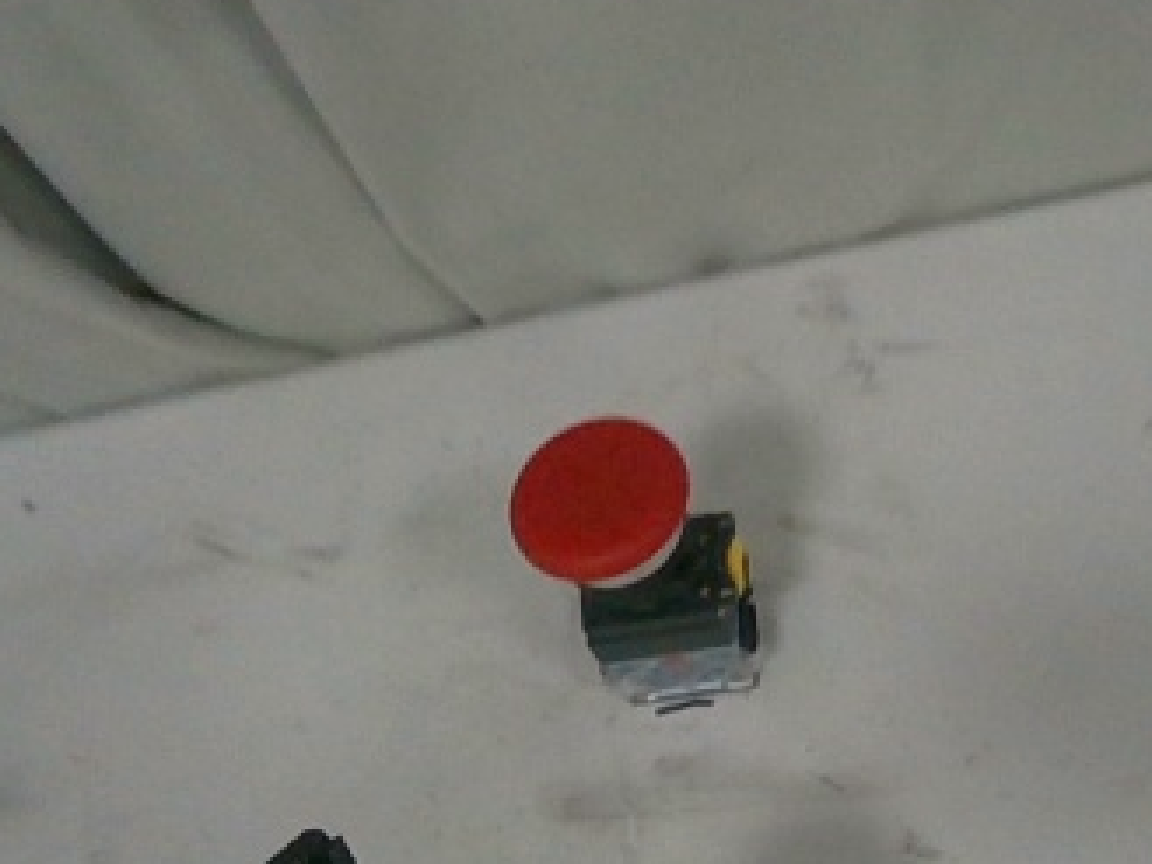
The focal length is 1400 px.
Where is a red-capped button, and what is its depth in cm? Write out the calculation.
Position in the image: (597, 505)
Endpoints: (512, 500), (684, 500)
Apparent span = 684 - 512 = 172 px
Actual span ≈ 3.6 cm
Depth = focal length * actual span / apparent span = 1400 * 3.6 / 172 = 29.3 cm
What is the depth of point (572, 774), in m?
0.340
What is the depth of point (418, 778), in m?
0.349
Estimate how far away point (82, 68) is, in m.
0.291
